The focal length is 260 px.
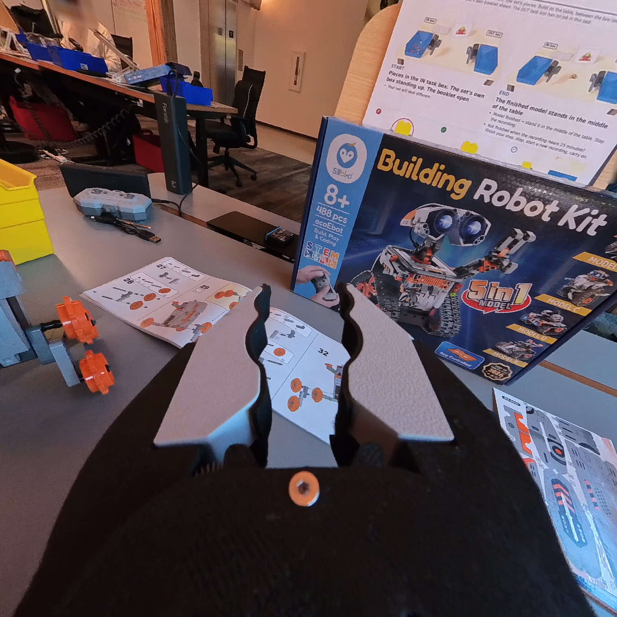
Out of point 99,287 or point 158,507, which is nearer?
point 158,507

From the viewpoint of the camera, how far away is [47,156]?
2.377 m

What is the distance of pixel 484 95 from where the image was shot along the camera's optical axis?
30.8cm

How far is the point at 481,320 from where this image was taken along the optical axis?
301 millimetres

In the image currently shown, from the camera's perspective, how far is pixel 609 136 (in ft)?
0.946

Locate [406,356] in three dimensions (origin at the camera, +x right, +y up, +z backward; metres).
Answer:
(0.033, -0.016, -0.086)

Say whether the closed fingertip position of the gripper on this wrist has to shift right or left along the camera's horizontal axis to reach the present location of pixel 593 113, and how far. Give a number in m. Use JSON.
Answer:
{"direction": "right", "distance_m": 0.317}

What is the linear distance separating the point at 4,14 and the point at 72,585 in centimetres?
373.0

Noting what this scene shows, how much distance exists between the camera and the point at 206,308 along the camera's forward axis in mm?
317

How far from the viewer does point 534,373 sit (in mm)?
370

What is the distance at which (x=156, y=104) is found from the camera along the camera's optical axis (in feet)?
1.642

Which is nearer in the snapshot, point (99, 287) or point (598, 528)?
point (598, 528)

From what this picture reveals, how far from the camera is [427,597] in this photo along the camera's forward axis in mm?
38

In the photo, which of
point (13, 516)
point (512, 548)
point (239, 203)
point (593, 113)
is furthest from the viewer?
point (239, 203)

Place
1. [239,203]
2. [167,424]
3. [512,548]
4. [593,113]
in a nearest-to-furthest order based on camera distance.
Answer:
[512,548] < [167,424] < [593,113] < [239,203]

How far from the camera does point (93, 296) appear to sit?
1.009 ft

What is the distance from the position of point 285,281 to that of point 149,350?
215mm

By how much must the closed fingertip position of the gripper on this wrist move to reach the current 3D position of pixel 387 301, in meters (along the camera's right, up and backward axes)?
(0.105, -0.004, -0.186)

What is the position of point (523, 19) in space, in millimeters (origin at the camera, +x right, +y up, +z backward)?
(235, 316, -282)

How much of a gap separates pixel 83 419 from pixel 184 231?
0.356 metres

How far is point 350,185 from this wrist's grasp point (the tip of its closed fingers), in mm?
185

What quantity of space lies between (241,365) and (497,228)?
279 mm

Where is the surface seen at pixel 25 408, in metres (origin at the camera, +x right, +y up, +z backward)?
(-0.229, -0.081, -0.209)

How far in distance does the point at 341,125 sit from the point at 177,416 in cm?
29.3

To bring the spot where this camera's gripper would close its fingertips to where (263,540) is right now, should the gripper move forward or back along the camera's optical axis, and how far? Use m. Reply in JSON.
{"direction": "back", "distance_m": 0.109}

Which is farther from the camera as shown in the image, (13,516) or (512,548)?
(13,516)

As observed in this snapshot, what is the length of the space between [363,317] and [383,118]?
357mm
